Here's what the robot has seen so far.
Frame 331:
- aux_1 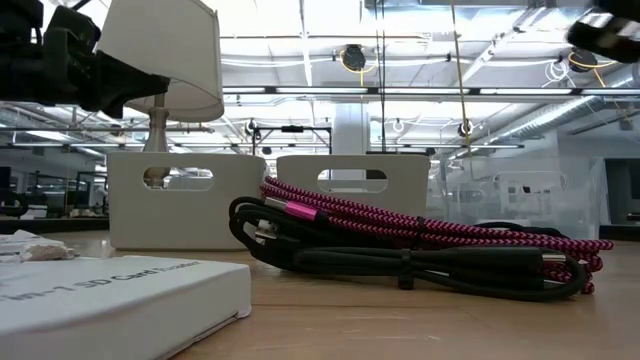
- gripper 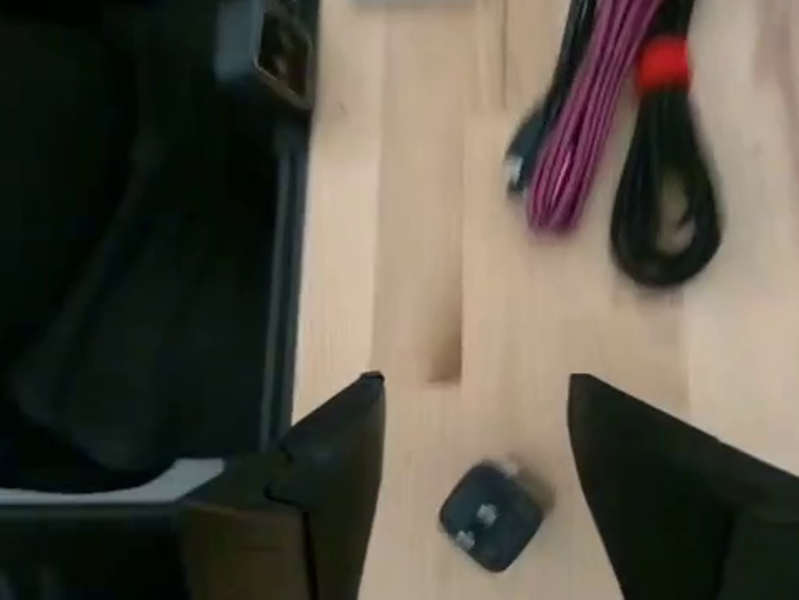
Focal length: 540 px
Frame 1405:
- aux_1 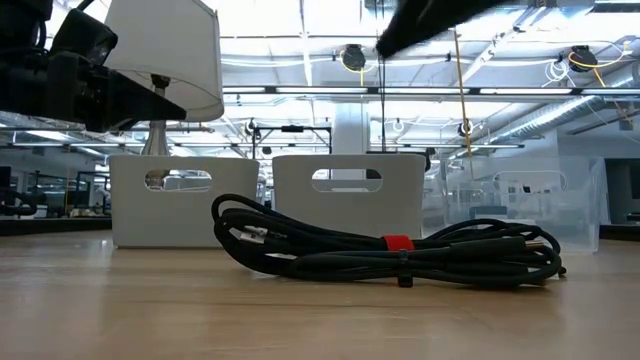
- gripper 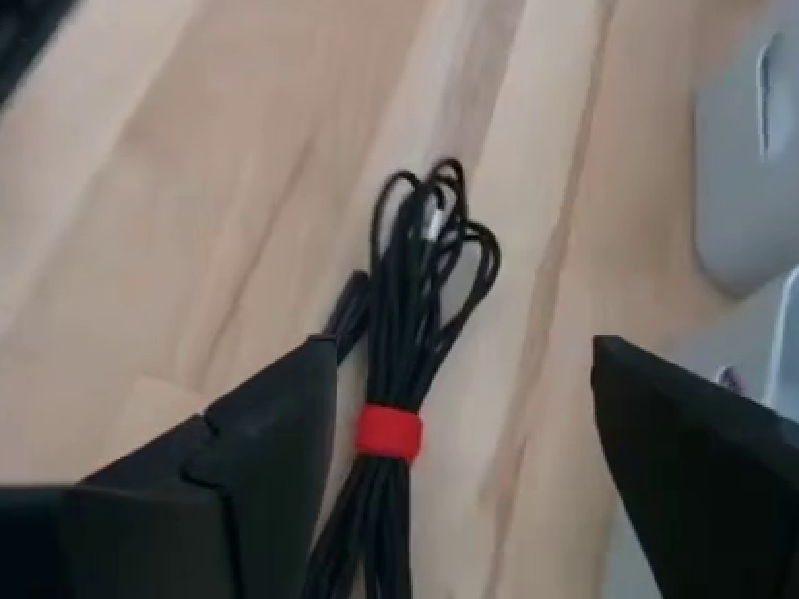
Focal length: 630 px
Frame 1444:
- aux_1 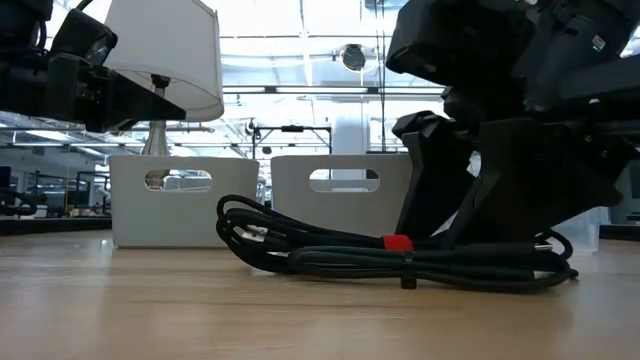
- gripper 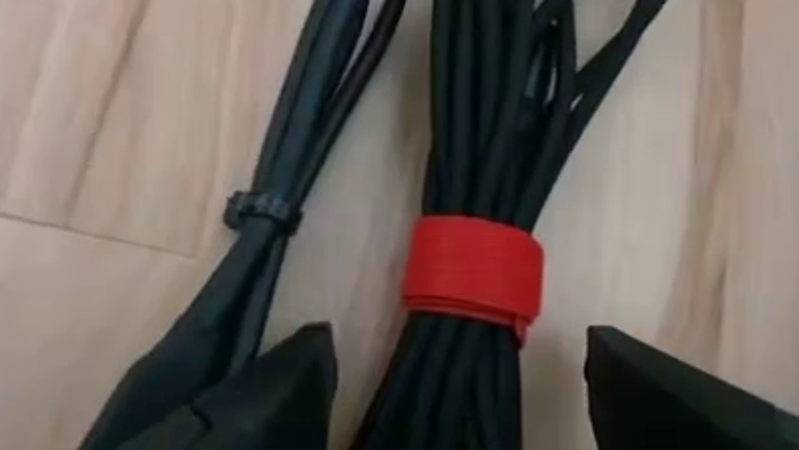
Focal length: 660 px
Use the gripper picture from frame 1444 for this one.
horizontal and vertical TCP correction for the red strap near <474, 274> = right: 0.1 centimeters / up: 1.7 centimeters
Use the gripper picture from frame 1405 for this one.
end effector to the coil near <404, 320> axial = 10.6 centimeters
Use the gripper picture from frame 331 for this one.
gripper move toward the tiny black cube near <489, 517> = right: 1.4 centimeters / down: 9.1 centimeters / forward: 6.5 centimeters
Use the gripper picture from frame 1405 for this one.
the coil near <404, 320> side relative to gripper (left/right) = left
